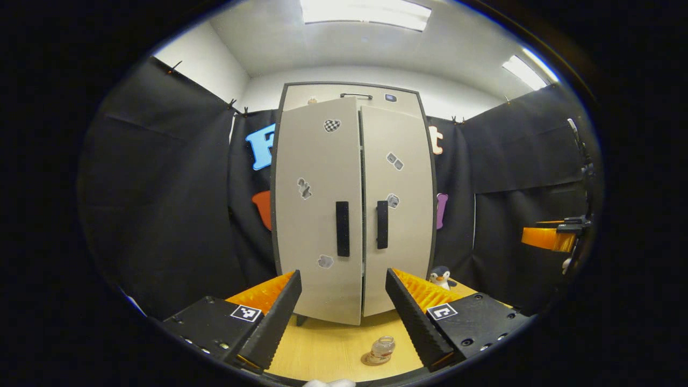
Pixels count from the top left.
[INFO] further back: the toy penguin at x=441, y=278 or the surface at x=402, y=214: toy penguin at x=441, y=278
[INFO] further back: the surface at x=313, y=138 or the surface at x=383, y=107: surface at x=383, y=107
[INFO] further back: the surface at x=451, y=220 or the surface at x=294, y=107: surface at x=451, y=220
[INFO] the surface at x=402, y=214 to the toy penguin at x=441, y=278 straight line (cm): 44
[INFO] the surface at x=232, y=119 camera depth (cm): 89
